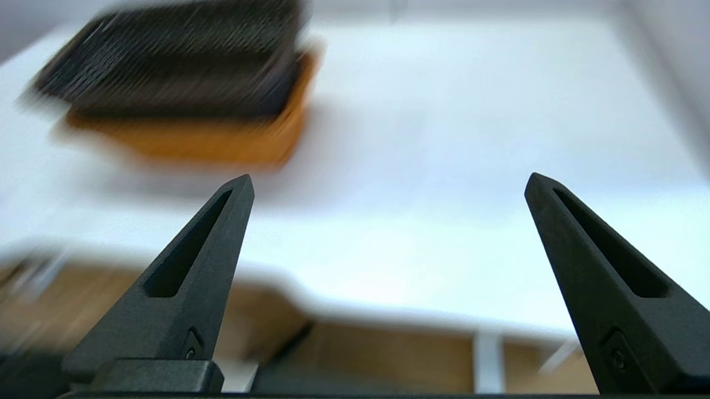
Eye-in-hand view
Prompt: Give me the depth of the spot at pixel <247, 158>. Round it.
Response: It's about 44 cm away.

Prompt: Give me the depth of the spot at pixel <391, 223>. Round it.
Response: It's about 39 cm away.

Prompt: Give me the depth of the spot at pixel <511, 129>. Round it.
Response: It's about 47 cm away.

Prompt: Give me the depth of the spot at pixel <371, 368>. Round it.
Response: It's about 29 cm away.

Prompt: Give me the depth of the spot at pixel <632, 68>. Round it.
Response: It's about 53 cm away.

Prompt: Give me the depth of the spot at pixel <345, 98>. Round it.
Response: It's about 57 cm away.

